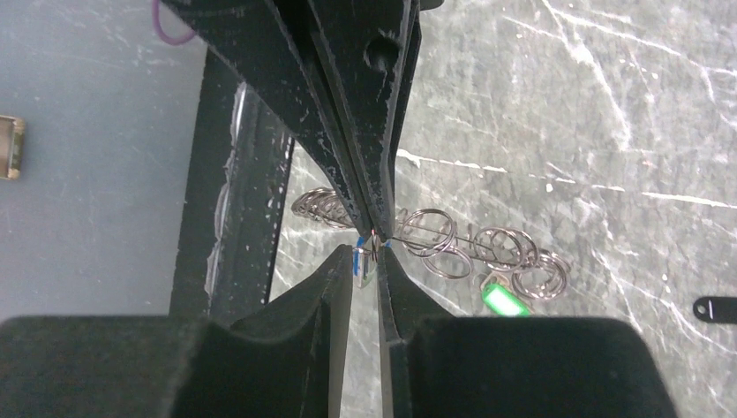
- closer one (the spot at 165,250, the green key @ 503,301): The green key @ 503,301
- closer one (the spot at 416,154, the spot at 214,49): The spot at 214,49
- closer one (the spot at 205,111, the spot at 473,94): The spot at 473,94
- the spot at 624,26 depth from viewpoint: 13 in
